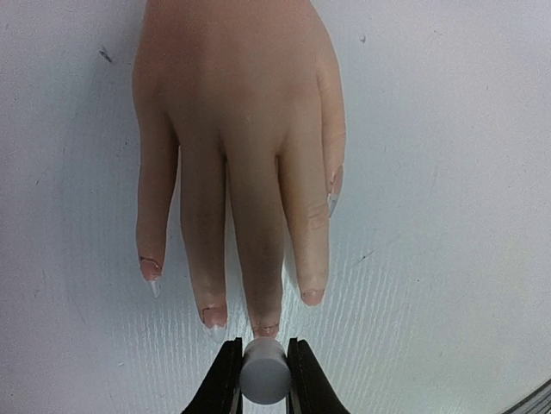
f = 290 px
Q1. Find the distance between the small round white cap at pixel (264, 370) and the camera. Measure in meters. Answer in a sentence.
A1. The small round white cap at pixel (264, 370) has a depth from the camera of 0.072 m.

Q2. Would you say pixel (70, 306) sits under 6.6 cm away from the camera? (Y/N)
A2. N

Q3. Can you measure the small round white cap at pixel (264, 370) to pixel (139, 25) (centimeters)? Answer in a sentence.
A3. The direct distance between the small round white cap at pixel (264, 370) and pixel (139, 25) works out to 15.0 cm.

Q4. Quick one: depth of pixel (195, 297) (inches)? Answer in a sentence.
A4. The camera is separated from pixel (195, 297) by 4.3 in.

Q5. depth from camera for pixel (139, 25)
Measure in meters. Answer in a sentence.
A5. From where the picture was taken, pixel (139, 25) is about 0.114 m away.

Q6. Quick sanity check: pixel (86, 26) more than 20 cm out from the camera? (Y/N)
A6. N

